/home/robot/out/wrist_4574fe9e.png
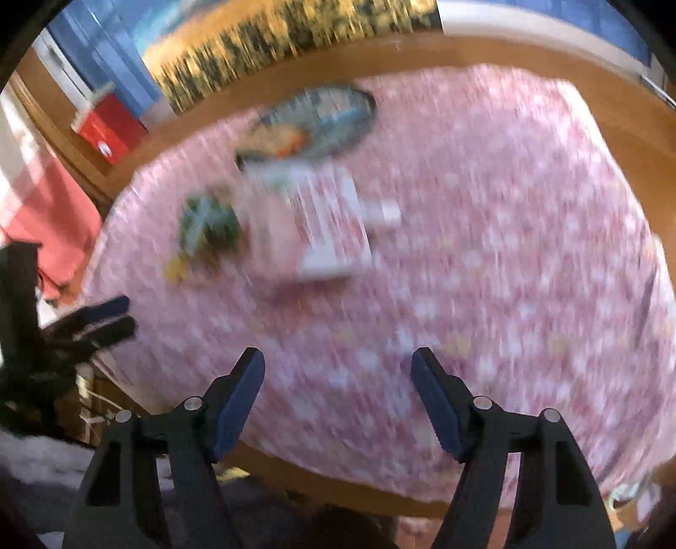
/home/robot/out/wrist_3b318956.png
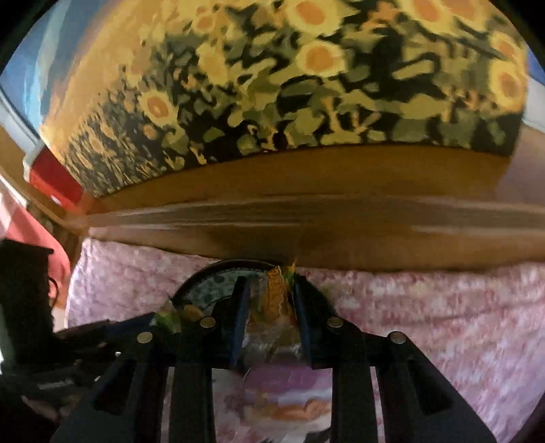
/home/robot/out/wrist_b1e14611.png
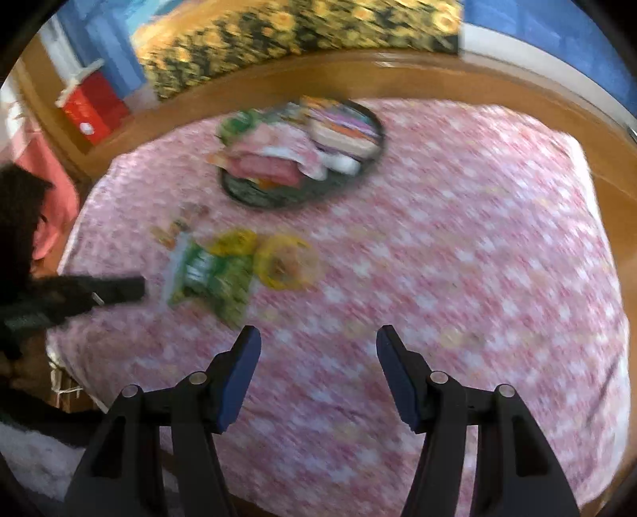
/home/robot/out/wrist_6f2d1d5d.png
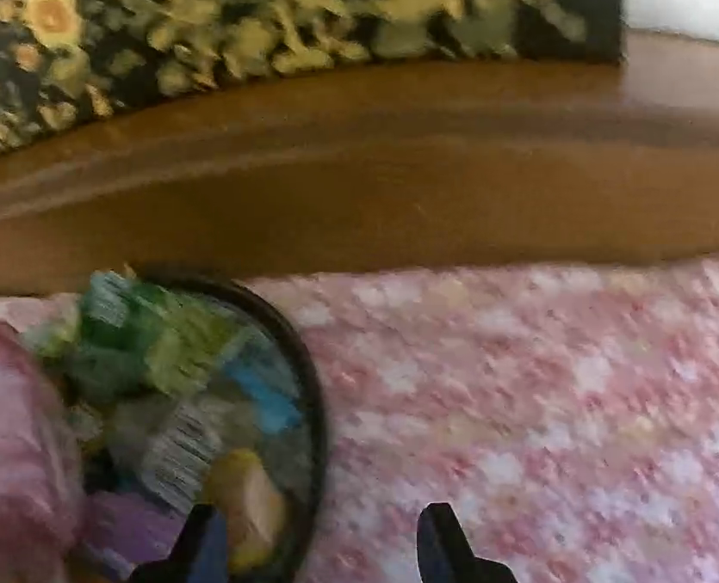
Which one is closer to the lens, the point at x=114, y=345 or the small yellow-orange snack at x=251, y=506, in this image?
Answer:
small yellow-orange snack at x=251, y=506
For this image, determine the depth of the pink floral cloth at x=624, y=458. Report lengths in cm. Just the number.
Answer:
14.4
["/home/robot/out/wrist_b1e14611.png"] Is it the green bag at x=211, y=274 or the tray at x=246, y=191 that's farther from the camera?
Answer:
tray
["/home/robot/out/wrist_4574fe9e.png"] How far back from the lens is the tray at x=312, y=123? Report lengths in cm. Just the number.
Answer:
27.1
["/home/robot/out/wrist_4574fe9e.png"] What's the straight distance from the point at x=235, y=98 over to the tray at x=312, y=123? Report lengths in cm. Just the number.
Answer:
16.1
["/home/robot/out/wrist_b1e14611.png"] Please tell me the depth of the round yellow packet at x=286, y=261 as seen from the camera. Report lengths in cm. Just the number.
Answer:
17.6
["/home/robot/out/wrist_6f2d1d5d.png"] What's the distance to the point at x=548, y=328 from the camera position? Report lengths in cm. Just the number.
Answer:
16.1
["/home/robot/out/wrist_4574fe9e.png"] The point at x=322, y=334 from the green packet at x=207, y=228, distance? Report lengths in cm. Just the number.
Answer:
13.2
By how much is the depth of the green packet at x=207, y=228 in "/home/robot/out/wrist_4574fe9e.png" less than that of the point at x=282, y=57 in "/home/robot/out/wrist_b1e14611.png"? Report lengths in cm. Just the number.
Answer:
4.3
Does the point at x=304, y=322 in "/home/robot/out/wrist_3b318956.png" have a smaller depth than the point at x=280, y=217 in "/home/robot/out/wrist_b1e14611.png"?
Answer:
yes
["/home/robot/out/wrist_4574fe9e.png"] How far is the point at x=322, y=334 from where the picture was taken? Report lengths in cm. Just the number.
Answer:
14.8
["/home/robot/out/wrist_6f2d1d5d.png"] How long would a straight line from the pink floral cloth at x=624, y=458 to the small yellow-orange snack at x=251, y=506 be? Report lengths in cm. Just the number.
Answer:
11.3
